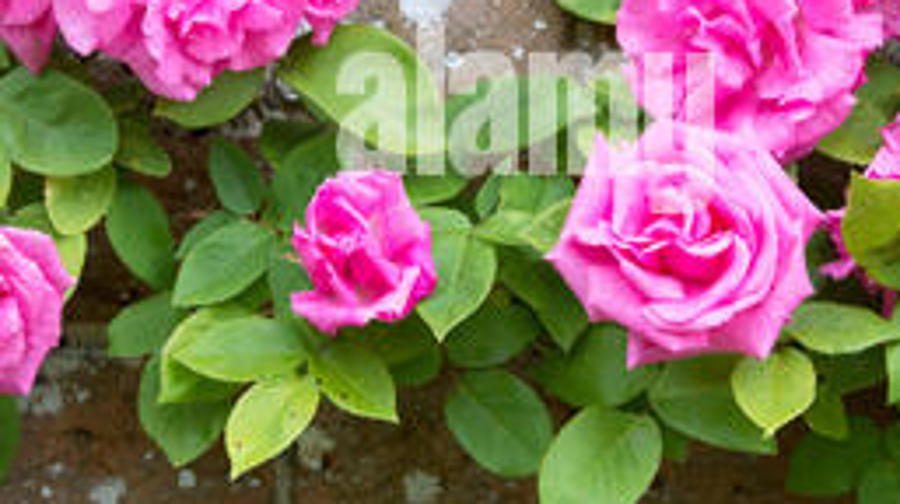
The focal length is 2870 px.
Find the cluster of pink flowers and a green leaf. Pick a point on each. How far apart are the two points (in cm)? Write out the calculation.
Cluster of pink flowers: at (761, 85), depth ≈ 95.4 cm
Green leaf: at (369, 89), depth ≈ 99.9 cm
Offset in the image plane ≈ 13.3 cm
Depth offset = 99.9 - 95.4 = 4.5 cm
Total distance = sqrt(offset in the image plane^2 + depth offset^2) = sqrt(13.3^2 + 4.5^2) = 14.0 cm
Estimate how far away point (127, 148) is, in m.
1.010
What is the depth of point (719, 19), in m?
0.955
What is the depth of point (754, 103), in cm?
95.7
